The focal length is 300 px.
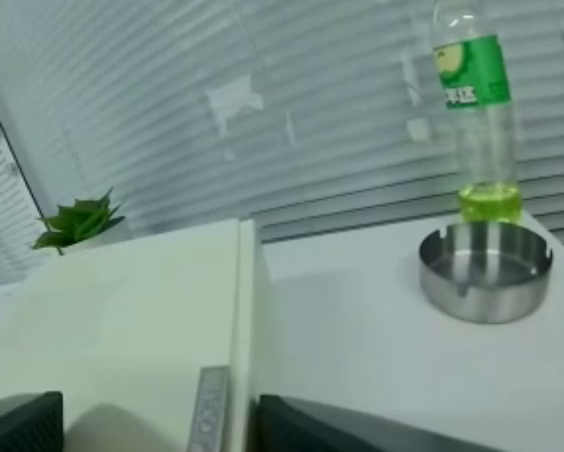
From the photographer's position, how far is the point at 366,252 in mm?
315

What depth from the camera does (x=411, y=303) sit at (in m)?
0.228

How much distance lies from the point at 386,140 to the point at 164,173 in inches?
11.91

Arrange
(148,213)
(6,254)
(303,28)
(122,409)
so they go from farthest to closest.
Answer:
(6,254), (148,213), (303,28), (122,409)

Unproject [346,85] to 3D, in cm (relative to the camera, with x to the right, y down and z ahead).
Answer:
(7.9, -15.6, 34.0)

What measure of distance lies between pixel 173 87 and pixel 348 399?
1.303 feet

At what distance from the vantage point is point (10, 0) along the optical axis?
321 millimetres

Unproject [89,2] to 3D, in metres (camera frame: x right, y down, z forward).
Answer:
(-0.251, -0.349, 0.325)

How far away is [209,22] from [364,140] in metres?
0.233

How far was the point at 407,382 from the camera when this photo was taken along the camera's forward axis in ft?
0.535

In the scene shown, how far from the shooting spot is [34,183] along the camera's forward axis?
0.471 meters

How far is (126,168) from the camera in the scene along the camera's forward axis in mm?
429

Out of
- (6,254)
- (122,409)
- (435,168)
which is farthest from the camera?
(6,254)

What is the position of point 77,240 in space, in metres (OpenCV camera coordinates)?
(-0.254, 0.015, 0.312)

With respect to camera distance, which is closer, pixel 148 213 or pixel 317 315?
pixel 317 315

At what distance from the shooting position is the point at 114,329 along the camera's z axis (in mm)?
108

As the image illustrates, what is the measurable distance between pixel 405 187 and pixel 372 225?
2.42 inches

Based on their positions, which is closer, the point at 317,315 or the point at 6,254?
the point at 317,315

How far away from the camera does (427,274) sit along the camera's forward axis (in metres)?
0.207

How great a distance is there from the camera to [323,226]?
1.343ft

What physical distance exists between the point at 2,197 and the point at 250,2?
0.684m

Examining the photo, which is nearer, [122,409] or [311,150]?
[122,409]

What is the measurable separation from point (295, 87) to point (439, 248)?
230 mm
